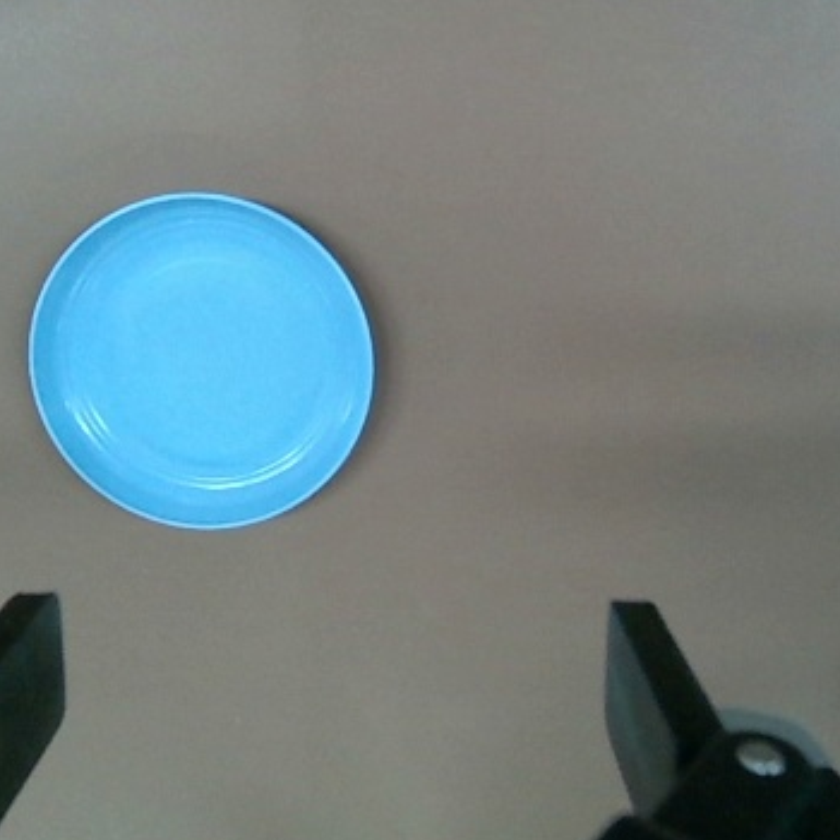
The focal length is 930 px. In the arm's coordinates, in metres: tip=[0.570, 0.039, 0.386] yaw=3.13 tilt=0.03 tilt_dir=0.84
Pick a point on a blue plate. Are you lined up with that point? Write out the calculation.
Blue plate: at (202, 361)
Going straight down, the gripper lands at: (392, 295)
Error right in the image ≈ -0.114 m
Error up in the image ≈ -0.037 m
Image right, in the arm's axes = (cos(yaw), sin(yaw)) = (cos(3.13), sin(3.13)) = (-1.000, 0.012)
Image up, in the arm's axes = (-sin(yaw), cos(yaw)) = (-0.012, -1.000)
Move = error right × image right + error up × image up = -0.114 × (-1.000, 0.012) + (-0.037) × (-0.012, -1.000) = (0.114, 0.036) m
New position = tip + move = (0.570, 0.039) + (0.114, 0.036) = (0.684, 0.075) m
Distance to move = √(0.114² + 0.036²) = 0.120 m
Lined up (within 0.02 m)? 0.120 ≥ 0.02, so no
